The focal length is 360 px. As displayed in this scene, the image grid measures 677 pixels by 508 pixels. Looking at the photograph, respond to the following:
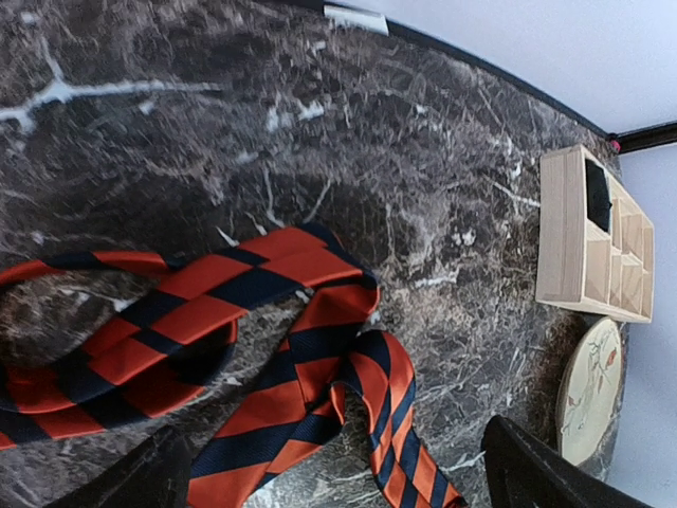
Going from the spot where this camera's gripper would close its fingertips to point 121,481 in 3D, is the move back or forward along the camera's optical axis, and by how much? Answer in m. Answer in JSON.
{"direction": "back", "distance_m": 0.033}

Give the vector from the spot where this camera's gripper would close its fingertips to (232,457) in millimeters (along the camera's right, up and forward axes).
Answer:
(-53, -51, 73)

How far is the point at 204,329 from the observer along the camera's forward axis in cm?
14.0

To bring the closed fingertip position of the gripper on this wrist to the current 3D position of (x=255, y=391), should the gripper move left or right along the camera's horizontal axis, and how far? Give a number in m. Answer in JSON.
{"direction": "left", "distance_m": 0.044}

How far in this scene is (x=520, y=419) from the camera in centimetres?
31.2

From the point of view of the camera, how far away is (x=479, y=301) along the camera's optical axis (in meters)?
0.284

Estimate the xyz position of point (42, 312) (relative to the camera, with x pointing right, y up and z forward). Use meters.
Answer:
(-0.152, -0.030, 0.149)

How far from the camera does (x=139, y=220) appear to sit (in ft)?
0.577

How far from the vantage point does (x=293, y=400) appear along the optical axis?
18.9 cm

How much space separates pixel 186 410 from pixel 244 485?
5.3 centimetres

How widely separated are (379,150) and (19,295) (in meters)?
0.244

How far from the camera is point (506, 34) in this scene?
29.4cm

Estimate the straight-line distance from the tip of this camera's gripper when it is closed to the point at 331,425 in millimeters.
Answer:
115

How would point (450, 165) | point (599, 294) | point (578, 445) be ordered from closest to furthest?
point (450, 165) < point (599, 294) < point (578, 445)

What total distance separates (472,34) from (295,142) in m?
0.240

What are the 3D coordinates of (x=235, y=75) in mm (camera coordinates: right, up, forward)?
(-59, 112, 202)

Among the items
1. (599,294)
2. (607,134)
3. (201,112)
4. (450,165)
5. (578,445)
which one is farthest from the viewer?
(607,134)

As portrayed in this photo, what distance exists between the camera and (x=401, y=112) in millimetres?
257

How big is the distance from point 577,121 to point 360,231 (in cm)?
41.2

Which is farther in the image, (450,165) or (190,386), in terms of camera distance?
(450,165)

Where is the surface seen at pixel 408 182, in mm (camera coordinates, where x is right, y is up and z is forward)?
(58, 53, 256)

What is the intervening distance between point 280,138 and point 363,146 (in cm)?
5.9

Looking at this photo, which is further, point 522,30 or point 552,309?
point 552,309

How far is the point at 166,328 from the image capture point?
0.465 feet

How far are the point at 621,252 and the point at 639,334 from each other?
30.4 centimetres

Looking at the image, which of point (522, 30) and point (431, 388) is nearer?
point (431, 388)

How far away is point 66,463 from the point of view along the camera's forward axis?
14.5cm
